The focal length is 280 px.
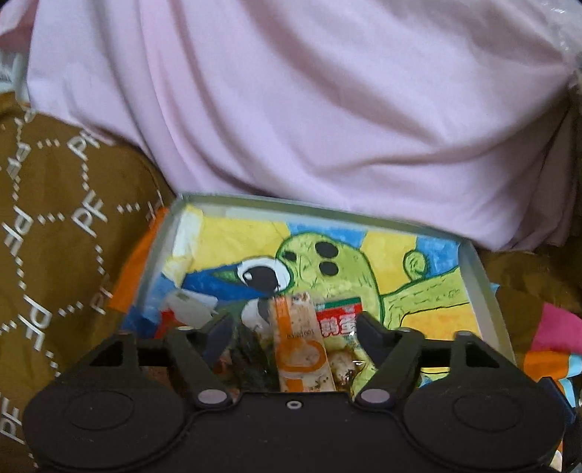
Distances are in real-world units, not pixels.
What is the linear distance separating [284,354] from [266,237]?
14.0cm

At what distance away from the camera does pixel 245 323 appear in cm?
22.4

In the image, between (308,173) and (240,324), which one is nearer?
(240,324)

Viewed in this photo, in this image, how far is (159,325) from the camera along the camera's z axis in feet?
0.619

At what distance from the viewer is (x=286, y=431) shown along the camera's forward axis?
0.049 meters

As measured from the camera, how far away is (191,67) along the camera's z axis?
23.3 cm

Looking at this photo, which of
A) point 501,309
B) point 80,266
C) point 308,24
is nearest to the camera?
point 80,266

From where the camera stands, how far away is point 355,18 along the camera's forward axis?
0.709ft

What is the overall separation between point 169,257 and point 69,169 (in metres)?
0.127

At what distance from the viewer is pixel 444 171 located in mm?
297

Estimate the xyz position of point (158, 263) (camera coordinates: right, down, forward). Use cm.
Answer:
(-11.7, 2.2, 22.7)

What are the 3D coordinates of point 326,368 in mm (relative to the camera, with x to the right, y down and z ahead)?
(23, 86, 167)

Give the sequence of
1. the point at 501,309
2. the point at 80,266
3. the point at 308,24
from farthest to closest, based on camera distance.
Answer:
1. the point at 501,309
2. the point at 308,24
3. the point at 80,266

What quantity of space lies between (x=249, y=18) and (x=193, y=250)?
0.820 feet

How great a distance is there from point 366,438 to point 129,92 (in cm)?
31.8

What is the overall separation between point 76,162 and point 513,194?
0.520 m

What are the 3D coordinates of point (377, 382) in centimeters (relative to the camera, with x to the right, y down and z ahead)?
(2.3, 3.8, 6.3)

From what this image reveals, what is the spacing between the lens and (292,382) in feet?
0.529

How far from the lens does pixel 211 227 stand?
0.286m

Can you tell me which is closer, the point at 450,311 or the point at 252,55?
the point at 252,55

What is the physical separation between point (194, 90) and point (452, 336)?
1.212 feet

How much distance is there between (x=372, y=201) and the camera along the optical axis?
305 millimetres

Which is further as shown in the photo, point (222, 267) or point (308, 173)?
point (308, 173)
